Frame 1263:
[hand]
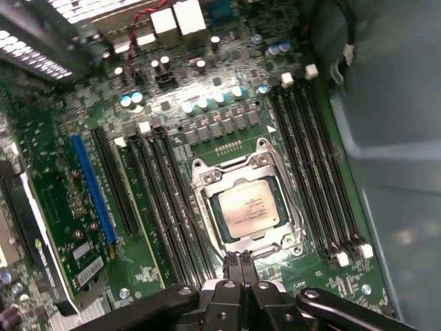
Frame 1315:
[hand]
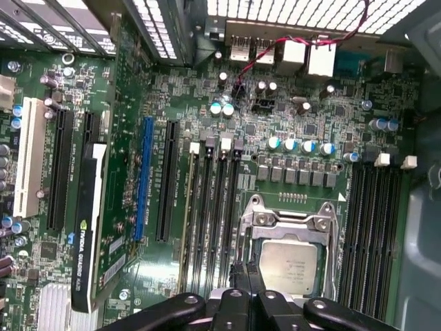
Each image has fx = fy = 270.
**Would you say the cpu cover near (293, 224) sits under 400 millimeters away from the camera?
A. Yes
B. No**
A

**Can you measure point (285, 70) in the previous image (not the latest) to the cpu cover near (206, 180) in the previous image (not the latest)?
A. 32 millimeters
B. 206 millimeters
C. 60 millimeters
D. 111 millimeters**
D

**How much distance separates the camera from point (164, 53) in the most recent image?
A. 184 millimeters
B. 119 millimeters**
A

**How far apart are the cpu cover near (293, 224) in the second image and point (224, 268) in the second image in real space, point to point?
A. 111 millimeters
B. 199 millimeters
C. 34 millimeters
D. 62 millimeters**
D

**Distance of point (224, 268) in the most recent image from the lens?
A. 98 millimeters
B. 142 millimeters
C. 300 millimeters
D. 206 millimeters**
D

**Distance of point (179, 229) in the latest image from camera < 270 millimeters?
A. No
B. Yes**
B

